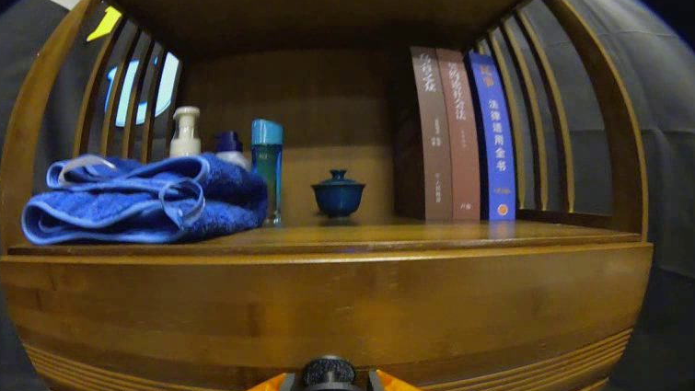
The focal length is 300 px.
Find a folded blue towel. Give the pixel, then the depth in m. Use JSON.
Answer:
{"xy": [141, 201], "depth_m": 0.153}

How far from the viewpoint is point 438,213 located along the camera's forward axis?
13.61 inches

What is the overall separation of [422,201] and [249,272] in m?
0.26

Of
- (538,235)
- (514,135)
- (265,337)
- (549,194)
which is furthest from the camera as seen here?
(514,135)

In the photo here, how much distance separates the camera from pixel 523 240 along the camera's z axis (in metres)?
0.16

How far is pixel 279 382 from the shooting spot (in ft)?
0.37

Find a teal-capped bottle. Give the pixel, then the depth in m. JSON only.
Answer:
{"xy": [267, 167], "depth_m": 0.358}

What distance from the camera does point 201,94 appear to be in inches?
19.25

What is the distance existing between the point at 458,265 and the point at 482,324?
0.143 feet

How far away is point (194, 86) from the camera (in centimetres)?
48.9

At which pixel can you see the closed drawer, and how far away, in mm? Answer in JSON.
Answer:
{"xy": [325, 312], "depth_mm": 135}

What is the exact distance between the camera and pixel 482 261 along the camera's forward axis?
0.477ft

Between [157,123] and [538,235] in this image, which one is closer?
[538,235]

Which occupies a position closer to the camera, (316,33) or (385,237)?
(385,237)

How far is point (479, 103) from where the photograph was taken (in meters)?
0.36

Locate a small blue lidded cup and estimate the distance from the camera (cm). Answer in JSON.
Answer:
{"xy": [338, 193], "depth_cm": 38.5}

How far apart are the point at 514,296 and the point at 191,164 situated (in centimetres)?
22.5

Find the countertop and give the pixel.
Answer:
(380, 235)

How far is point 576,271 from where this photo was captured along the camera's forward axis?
0.15 m

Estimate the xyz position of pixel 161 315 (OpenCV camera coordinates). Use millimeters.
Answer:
(-98, 67, 124)

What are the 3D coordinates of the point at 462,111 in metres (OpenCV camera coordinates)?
(0.144, -0.128, 0.353)

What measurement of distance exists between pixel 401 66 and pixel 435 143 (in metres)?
0.16

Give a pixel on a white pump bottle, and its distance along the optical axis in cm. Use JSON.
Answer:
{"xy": [185, 133], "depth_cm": 36.2}
